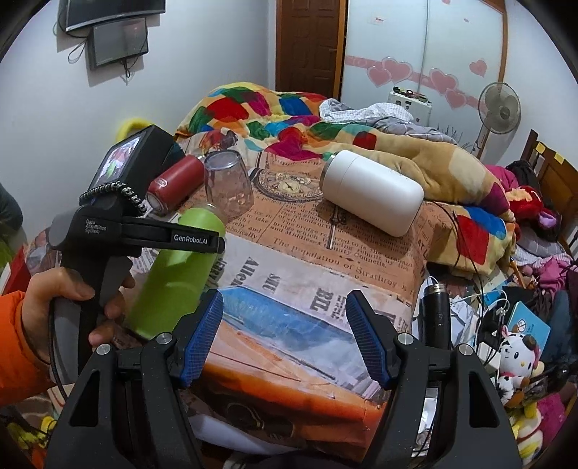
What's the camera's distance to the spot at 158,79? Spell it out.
One hundred seven centimetres.
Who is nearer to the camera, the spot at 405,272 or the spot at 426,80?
The spot at 405,272.
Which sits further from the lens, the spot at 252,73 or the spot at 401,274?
The spot at 252,73.
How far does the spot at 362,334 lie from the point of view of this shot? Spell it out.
Eight centimetres.
